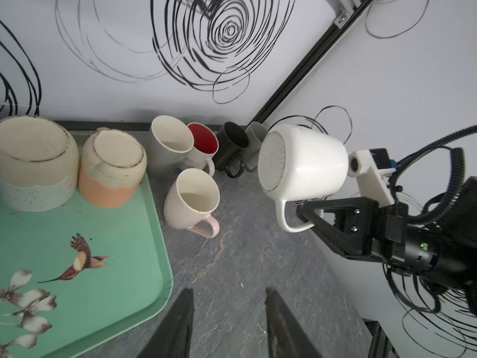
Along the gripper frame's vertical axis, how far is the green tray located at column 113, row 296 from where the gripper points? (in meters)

The gripper should go 0.18 meters down.

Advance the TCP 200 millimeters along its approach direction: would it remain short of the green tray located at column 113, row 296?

No.

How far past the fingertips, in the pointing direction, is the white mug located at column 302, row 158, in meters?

Approx. 0.15 meters.

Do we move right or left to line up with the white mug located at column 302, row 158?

Right, no doubt.

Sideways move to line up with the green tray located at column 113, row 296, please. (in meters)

About 0.17 meters to the left.

